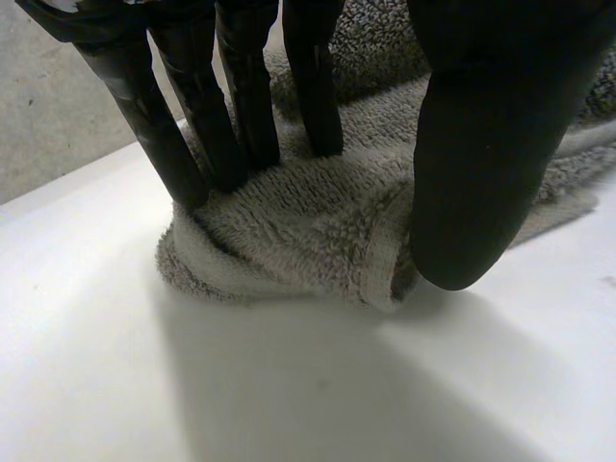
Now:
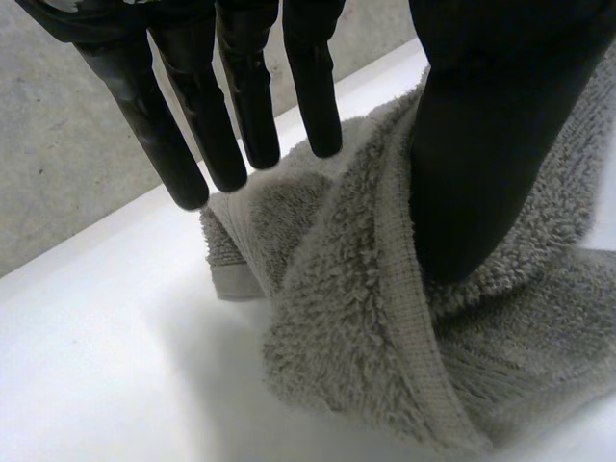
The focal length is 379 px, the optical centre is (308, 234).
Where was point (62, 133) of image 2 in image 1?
[55, 62]
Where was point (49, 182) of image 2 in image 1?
[39, 115]
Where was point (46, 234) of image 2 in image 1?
[35, 171]
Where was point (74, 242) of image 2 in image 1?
[63, 182]
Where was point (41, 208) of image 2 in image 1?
[30, 142]
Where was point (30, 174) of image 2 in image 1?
[18, 104]
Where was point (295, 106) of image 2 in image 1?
hidden
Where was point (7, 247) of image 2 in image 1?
out of view
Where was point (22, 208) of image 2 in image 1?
[9, 140]
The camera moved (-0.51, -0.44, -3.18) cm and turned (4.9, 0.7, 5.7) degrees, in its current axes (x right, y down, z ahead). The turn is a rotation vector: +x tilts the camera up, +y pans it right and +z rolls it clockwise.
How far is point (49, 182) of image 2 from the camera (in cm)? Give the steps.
Same point in image 1: (39, 115)
Lens distortion: small
With the camera's turn undone = (39, 115) rotated by (-4.9, -0.7, -5.7) degrees = (29, 176)
Disparity in x = 29 - 49 = -20 px
Pixels from centre = 29 - 308 = -279 px
Depth = (focal length * move right - pixels from centre * move ahead) / disparity = (379 * (-0.51) - (-279) * (-3.18)) / (-20) = (-193.29 - 887.22) / (-20) = -1080.51 / (-20) = 54.0 cm
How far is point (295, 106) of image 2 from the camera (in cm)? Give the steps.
Same point in image 1: hidden, so can't triangulate
Depth by eye: about 73.6 cm
